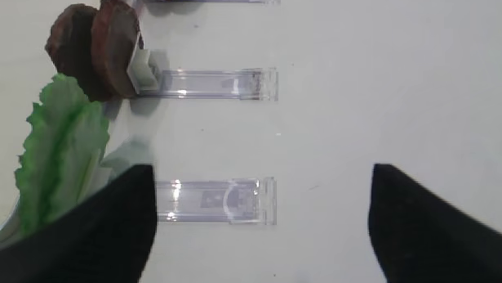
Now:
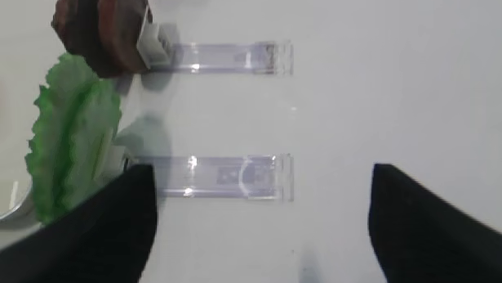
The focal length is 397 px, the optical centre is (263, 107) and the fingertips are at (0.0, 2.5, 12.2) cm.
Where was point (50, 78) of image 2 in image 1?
[43, 96]
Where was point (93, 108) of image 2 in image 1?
[83, 128]
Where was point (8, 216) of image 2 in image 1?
out of view
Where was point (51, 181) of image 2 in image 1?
[37, 198]
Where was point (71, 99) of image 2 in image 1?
[62, 118]
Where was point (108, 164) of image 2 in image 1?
[93, 185]
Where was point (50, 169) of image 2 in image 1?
[38, 185]
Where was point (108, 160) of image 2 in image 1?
[94, 181]
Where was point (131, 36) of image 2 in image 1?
[122, 61]
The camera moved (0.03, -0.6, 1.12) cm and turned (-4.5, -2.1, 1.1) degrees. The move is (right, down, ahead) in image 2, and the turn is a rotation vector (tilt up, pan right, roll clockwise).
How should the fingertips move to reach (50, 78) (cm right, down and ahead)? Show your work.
Match in image 1: (43, 96)
Lens distortion: small
Corrected for the turn = (43, 96) rotated by (4.5, 2.1, -1.1) degrees = (60, 69)
Shift in x = 60 − 50 = 10 px
Pixels from centre = 60 − 263 = -203 px
Depth = (focal length × move right − pixels from centre × move ahead) ÷ shift = (397 × 0.03 − (-203) × 1.12) ÷ 10 = (11.91 − (-227.36)) ÷ 10 = 239.27 ÷ 10 = 23.9 cm
Right of the camera = (x − centre x) × depth ÷ focal length = (50 − 263) × 23.9 ÷ 397 = -12.8 cm
Down from the camera = (y − centre y) × depth ÷ focal length = (78 − 107) × 23.9 ÷ 397 = -1.7 cm
From the fingertips = (right, down, depth) − fingertips = (-12.8, -1.7, 23.9) − (0.0, 2.5, 12.2) = (-12.8, -4.2, 11.7) cm
If I closed now, would that point be between the fingertips? no
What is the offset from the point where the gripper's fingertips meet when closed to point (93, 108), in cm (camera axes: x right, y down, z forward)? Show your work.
Match in image 1: (83, 128)
Lens distortion: small
Corrected for the turn = (83, 128) rotated by (4.5, 2.1, -1.1) degrees = (101, 100)
Shift in x = 101 − 93 = 8 px, too small to triangulate
Depth by eye ≈ 27.2 cm
Right of the camera = (x − centre x) × depth ÷ focal length = (93 − 263) × 27.2 ÷ 397 = -11.6 cm
Down from the camera = (y − centre y) × depth ÷ focal length = (108 − 107) × 27.2 ÷ 397 = 0.1 cm
From the fingertips = (right, down, depth) − fingertips = (-11.6, 0.1, 27.2) − (0.0, 2.5, 12.2) = (-11.6, -2.4, 15.0) cm
If I closed now, would that point be between the fingertips? no
